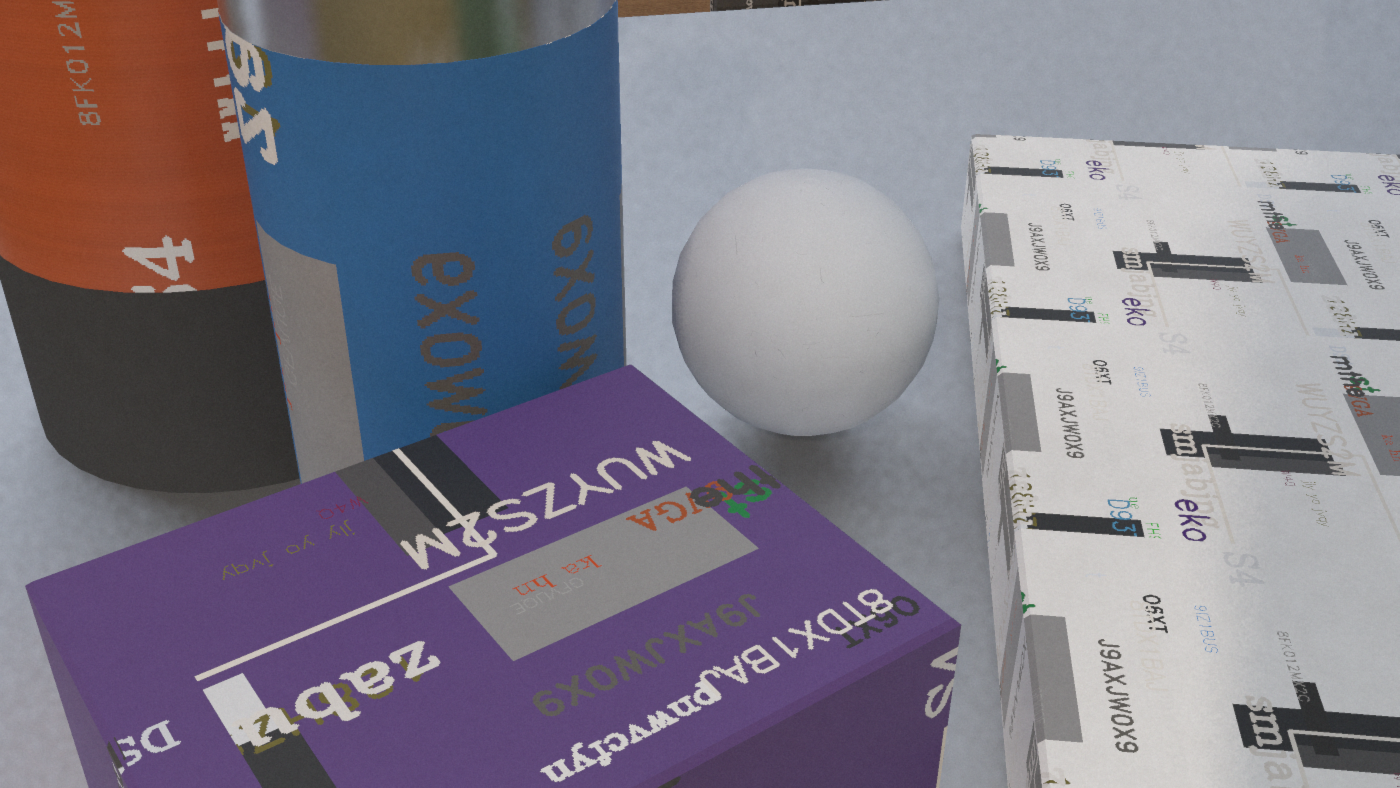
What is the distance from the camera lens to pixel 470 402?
0.657ft

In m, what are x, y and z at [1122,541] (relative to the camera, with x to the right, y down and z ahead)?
(0.060, 0.021, 0.211)

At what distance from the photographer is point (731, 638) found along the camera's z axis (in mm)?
160

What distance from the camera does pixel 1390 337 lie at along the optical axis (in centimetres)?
25.9

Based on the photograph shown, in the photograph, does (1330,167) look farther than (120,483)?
Yes

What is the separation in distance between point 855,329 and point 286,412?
9.8 centimetres

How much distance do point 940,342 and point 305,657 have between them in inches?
6.94

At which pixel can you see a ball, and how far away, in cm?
(805, 302), 24.4 cm

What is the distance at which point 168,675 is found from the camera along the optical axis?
155 mm

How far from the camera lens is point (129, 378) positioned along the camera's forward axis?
0.810 feet

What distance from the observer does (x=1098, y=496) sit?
0.721ft

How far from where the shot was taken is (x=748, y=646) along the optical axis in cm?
15.9

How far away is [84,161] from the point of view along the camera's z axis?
0.739ft

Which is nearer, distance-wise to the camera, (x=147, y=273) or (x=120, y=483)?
(x=147, y=273)

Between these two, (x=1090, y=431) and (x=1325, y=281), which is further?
(x=1325, y=281)

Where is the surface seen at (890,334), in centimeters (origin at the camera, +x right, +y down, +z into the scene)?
(3.2, -1.0, 24.9)

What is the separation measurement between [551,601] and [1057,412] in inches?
4.17

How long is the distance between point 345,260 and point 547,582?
5.2 centimetres
